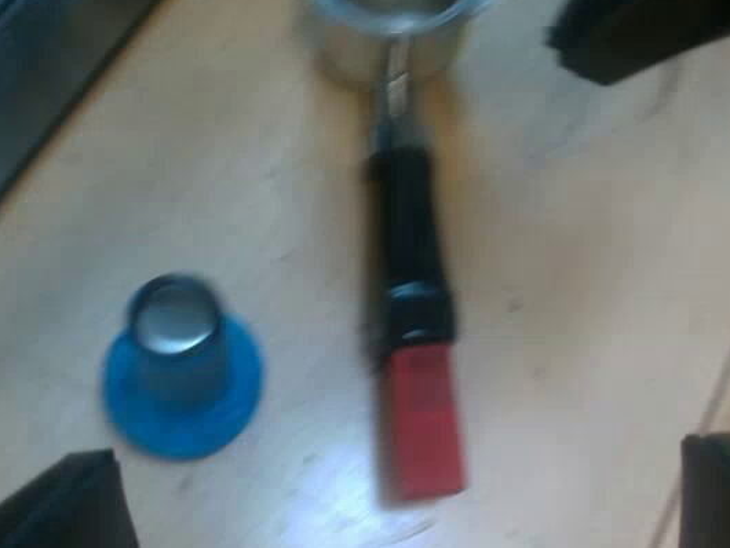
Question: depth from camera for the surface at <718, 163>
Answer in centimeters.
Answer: 33.9

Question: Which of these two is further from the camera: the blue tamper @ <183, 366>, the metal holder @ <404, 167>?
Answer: metal holder

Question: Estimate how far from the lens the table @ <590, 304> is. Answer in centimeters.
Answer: 31.0

